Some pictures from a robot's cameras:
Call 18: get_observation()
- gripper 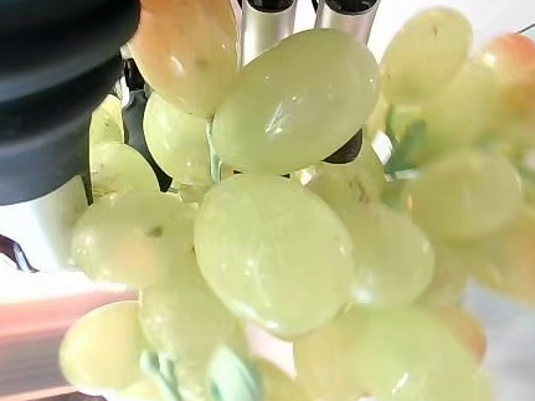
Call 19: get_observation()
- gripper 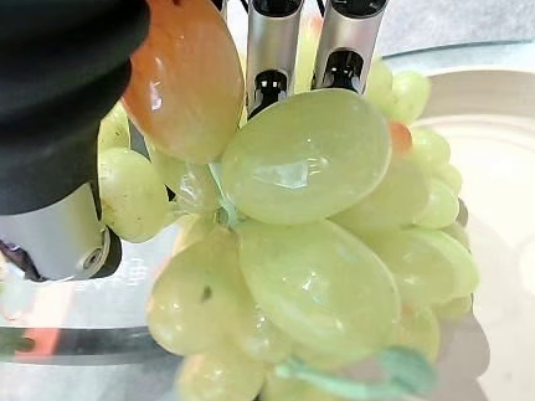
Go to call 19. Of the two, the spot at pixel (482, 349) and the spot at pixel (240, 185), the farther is the spot at pixel (482, 349).
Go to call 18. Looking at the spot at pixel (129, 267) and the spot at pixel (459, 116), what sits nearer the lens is the spot at pixel (129, 267).
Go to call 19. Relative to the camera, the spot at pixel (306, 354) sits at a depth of 10.3 cm.
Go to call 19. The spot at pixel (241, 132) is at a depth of 8.6 cm.
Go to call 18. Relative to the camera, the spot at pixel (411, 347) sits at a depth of 9.1 cm.
